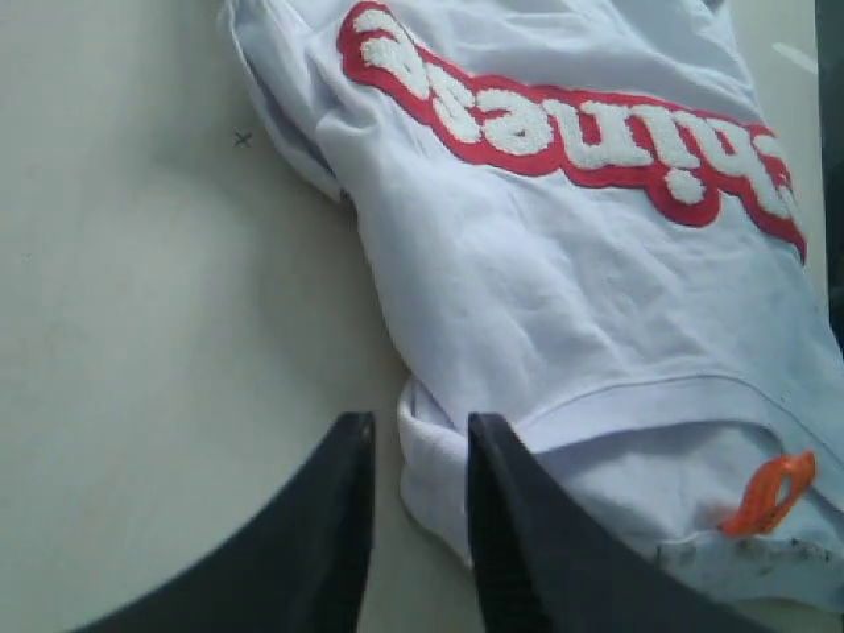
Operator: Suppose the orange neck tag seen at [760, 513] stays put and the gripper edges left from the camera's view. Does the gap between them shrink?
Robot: no
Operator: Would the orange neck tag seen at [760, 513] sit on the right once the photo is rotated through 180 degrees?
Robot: no
